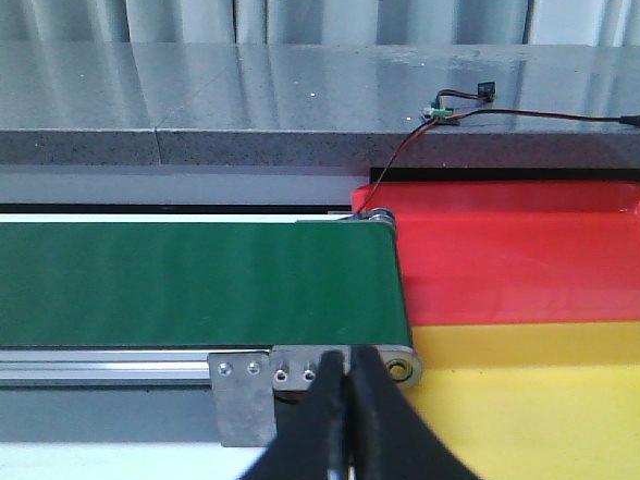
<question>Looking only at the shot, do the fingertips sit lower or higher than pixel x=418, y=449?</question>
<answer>Higher</answer>
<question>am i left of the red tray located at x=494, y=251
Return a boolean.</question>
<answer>True</answer>
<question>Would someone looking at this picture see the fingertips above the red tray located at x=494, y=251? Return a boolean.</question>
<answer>False</answer>
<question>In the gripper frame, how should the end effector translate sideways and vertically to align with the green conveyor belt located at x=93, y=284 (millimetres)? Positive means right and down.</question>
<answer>-163, 72</answer>
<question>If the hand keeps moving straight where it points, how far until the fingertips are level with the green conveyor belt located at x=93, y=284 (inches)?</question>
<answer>8</answer>
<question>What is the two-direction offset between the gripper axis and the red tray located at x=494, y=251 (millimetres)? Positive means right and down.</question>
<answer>137, 115</answer>
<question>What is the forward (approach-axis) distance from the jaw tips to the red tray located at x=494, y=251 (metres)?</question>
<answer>0.38</answer>
